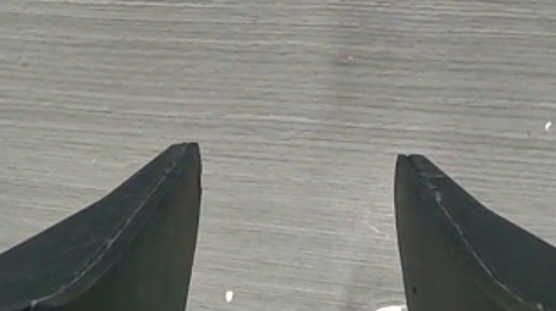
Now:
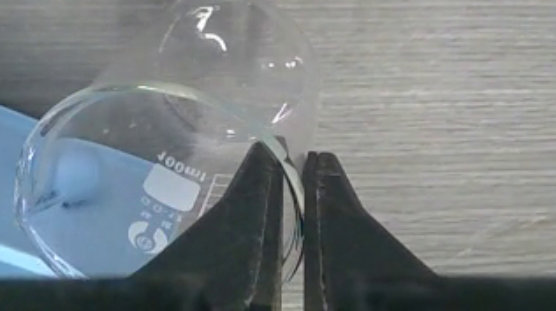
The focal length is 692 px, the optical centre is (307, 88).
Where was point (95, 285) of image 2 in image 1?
on the gripper
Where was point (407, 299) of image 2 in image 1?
on the gripper
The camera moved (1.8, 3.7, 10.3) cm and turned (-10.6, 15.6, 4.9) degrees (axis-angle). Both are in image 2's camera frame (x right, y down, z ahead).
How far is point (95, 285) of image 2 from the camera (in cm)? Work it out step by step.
In image 1: it moves with the camera, so can't triangulate
Depth ≈ 3.6 cm
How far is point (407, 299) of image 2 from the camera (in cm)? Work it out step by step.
In image 1: it moves with the camera, so can't triangulate
Depth ≈ 3.9 cm
